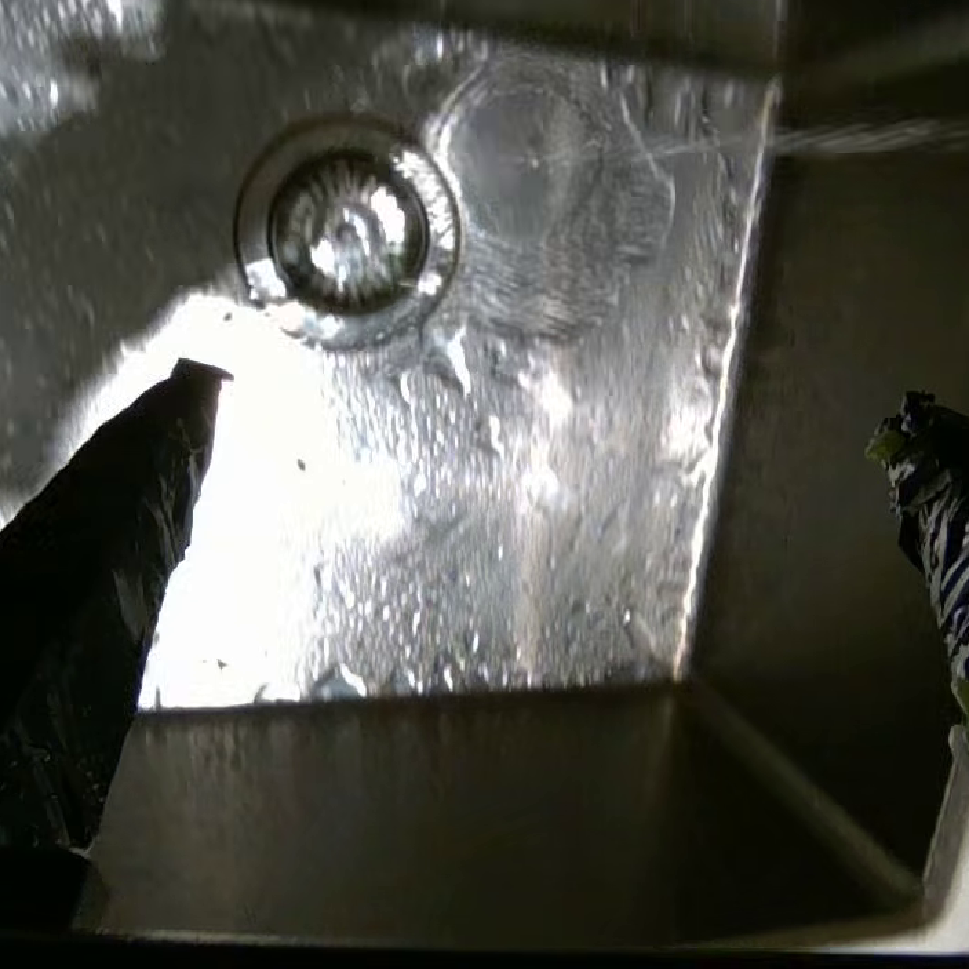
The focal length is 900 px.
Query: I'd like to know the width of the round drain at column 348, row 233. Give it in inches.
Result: roughly 4.6 inches
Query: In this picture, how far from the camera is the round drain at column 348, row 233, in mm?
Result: That's 485 millimetres.
